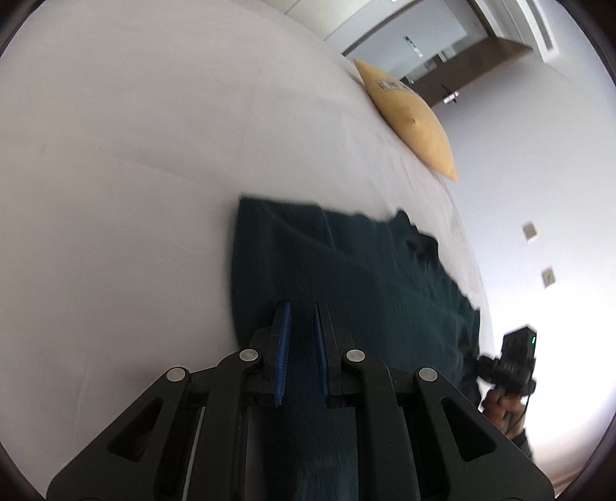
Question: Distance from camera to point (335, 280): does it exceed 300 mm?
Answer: Nope

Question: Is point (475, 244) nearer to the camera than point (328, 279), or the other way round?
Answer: Point (328, 279)

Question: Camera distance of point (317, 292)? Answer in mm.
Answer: About 149 mm

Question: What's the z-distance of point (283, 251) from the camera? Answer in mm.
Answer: About 147 mm

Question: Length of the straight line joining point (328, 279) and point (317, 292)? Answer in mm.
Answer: About 15 mm

